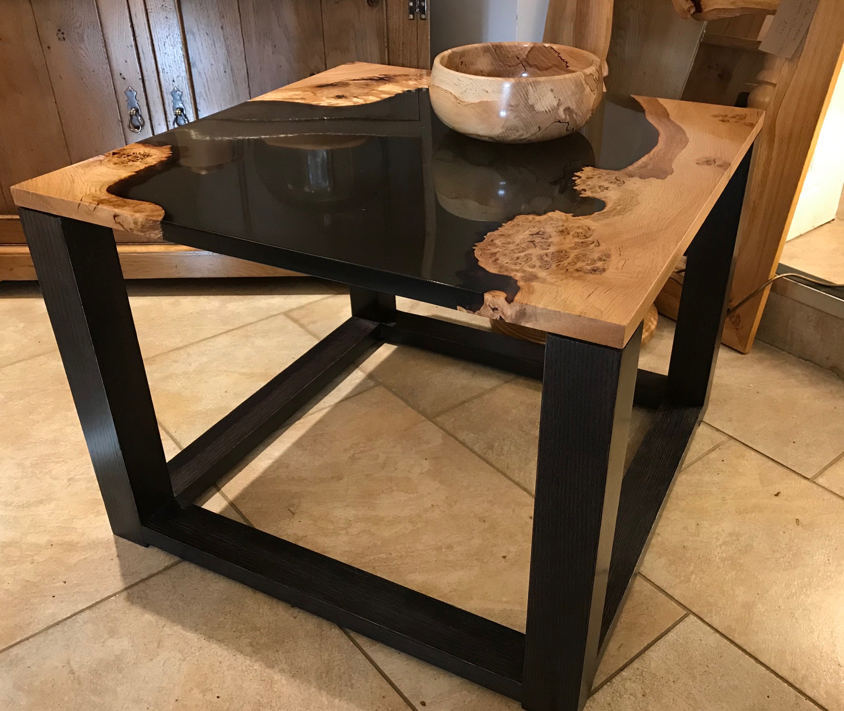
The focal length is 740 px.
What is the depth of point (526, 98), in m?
0.958
